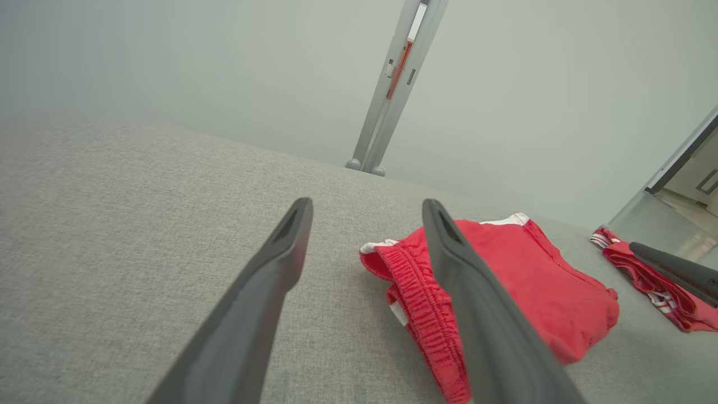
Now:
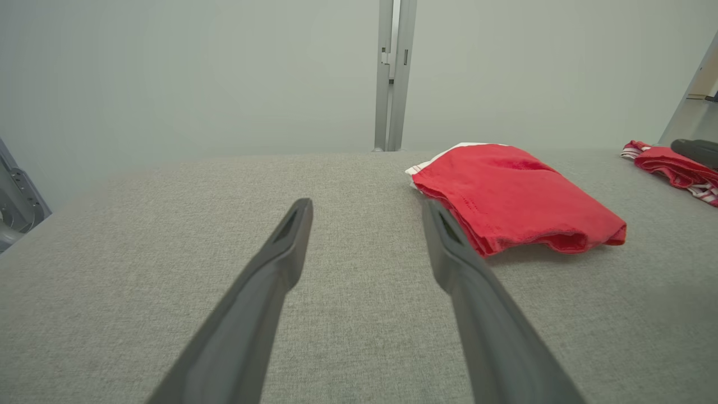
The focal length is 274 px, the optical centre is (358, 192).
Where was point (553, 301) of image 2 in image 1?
out of view
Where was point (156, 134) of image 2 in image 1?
[105, 73]
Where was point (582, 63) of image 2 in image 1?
[568, 135]
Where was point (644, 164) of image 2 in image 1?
[611, 257]
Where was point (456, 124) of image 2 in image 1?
[440, 159]
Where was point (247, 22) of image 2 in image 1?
out of view
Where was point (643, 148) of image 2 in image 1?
[612, 239]
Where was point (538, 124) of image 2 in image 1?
[513, 180]
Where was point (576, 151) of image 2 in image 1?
[551, 224]
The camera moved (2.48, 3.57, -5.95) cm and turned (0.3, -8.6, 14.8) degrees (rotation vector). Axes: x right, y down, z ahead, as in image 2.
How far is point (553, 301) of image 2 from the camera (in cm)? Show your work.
Same point in image 1: out of view, so can't triangulate
Estimated depth ≈ 21.7 cm
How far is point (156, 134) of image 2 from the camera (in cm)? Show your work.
Same point in image 1: (105, 73)
Lens distortion: too large to triangulate
Estimated depth ≈ 70.8 cm
